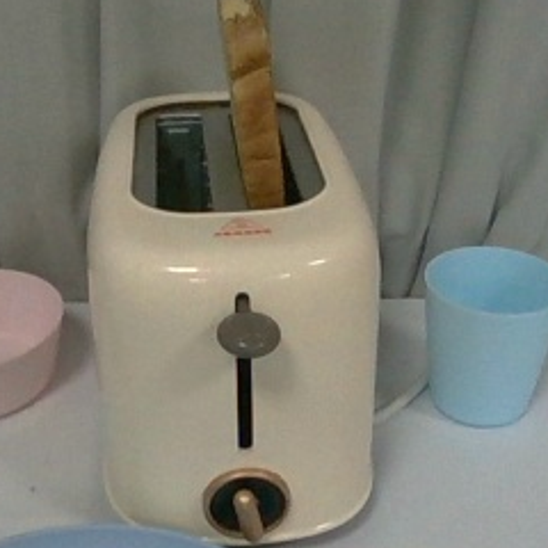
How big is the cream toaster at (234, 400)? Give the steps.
Actual size: about 19.5 cm
Opposite edges: (234, 144), (234, 542)
Size in the image = 542 - 144 = 398 px
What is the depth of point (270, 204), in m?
0.42
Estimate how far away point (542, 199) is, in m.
0.57
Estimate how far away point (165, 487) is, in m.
0.41
